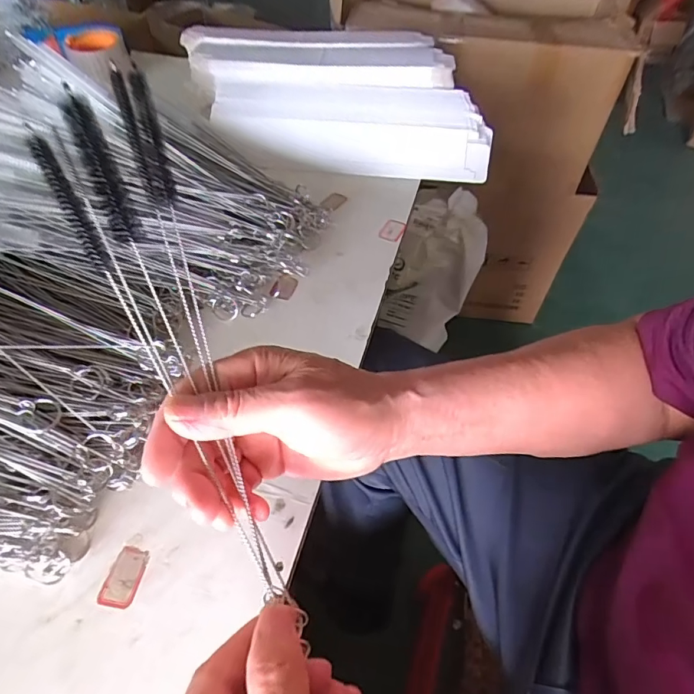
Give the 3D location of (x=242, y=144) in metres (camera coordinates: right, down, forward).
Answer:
(-0.133, -0.258, 0.596)

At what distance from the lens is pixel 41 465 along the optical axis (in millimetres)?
314

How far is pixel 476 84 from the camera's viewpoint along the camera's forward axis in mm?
865

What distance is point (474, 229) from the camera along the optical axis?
3.292 feet

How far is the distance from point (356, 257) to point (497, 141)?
20.94 inches

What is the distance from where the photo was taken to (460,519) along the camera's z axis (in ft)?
1.444

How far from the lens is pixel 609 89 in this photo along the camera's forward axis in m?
0.812

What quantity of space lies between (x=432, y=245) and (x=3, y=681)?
921mm

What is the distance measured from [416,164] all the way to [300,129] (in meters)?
0.151

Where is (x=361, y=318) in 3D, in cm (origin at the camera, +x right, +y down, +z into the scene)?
(1.4, -2.7, 45.9)

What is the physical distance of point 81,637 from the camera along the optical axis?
0.291 meters

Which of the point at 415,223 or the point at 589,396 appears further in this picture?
the point at 415,223

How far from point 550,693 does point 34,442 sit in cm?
38.1

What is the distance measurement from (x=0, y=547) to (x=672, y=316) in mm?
451

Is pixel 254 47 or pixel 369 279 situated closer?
pixel 369 279

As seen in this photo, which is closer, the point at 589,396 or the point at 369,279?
the point at 589,396

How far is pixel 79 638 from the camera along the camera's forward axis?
0.291 meters

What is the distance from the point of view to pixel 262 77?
0.615 metres

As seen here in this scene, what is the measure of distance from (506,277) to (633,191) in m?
0.705

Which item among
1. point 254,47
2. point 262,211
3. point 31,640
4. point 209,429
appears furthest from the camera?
point 254,47

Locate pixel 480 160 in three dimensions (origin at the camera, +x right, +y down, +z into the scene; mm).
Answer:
(167, -234, 586)

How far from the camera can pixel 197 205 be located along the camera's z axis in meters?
0.476

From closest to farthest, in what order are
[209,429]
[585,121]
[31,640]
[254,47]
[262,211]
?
[209,429]
[31,640]
[262,211]
[254,47]
[585,121]
